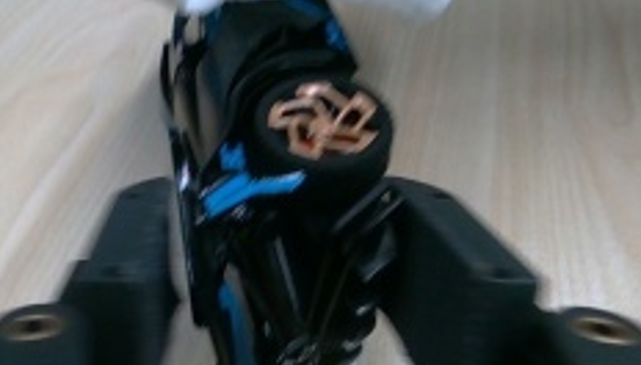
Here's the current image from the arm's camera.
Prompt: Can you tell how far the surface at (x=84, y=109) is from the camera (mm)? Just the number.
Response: 187

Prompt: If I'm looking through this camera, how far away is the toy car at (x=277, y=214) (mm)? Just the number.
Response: 78

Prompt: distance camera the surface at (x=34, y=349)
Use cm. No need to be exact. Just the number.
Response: 6

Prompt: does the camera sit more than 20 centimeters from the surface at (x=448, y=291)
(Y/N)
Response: N

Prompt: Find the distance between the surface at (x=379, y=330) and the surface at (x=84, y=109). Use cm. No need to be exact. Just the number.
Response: 12

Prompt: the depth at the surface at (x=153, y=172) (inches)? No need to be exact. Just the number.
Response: 7

